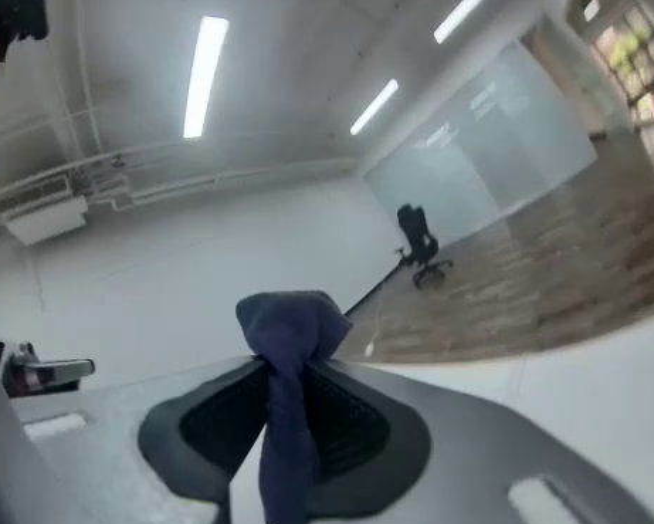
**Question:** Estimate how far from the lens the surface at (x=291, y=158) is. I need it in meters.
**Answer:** 3.758 meters

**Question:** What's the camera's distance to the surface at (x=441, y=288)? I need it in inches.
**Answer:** 96.2 inches

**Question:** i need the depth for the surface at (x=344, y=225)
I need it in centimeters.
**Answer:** 410.6 centimeters

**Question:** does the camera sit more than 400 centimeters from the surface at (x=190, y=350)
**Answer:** No

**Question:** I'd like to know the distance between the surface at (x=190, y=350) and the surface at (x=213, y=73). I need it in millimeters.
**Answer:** 2745 millimeters

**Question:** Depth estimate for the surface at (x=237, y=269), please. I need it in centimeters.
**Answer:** 266.1 centimeters

